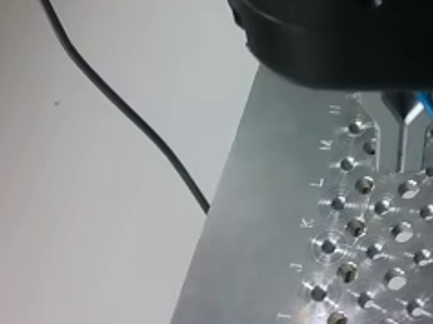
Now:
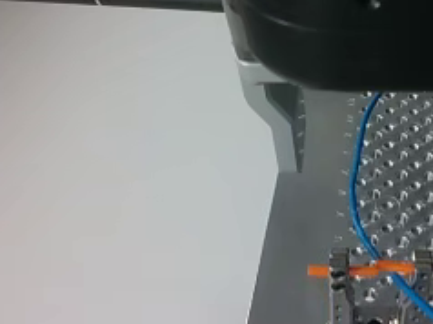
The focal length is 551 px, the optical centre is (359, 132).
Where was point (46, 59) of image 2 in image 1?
out of view
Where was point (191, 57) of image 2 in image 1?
out of view
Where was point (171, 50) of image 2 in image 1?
out of view
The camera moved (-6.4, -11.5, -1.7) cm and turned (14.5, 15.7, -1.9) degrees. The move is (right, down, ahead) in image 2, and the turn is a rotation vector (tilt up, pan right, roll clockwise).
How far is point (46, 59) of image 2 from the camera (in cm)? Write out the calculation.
Same point in image 1: out of view, so can't triangulate
Depth: about 148.3 cm
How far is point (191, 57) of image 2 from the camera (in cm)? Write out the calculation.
Same point in image 1: out of view, so can't triangulate
Depth: about 149.4 cm
